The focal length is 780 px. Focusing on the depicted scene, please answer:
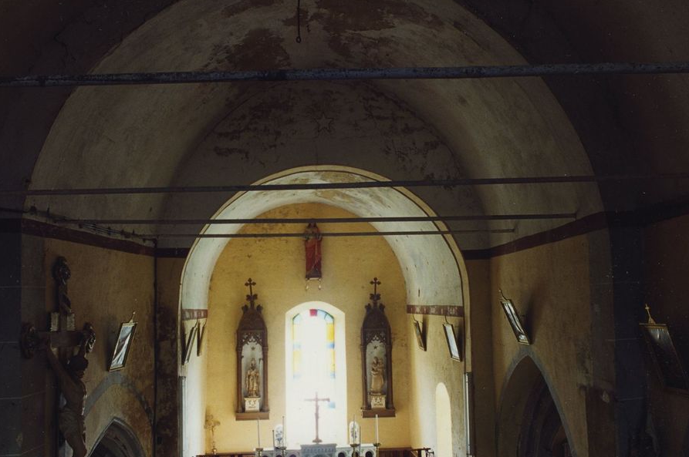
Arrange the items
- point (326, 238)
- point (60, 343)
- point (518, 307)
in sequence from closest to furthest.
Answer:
point (60, 343)
point (518, 307)
point (326, 238)

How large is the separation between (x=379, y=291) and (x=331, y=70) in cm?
1341

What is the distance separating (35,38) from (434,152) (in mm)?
5473

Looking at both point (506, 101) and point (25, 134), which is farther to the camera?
point (506, 101)

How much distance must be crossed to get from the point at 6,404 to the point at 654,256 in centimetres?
521

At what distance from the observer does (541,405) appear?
9576 millimetres

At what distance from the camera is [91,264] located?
778cm

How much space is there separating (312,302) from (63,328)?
10494 millimetres

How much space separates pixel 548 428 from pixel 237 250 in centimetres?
903

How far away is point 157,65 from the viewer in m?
7.57

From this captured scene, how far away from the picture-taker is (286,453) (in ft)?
45.7

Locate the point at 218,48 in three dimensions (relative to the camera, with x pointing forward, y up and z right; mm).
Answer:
(8210, 1894, -1319)

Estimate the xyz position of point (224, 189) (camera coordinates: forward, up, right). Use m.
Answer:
(5.47, 0.27, -0.84)

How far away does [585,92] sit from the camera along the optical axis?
254 inches

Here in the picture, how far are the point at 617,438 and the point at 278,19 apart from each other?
16.6 feet

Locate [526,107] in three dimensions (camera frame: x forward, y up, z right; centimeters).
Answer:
(737, 114, 171)

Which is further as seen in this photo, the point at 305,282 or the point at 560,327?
the point at 305,282

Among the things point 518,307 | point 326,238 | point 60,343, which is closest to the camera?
point 60,343

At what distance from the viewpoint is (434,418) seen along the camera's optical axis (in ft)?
44.8

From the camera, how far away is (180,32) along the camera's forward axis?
7.21m

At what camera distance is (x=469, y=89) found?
827 cm

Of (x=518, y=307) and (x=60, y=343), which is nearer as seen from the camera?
(x=60, y=343)

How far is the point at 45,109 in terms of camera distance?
6189mm
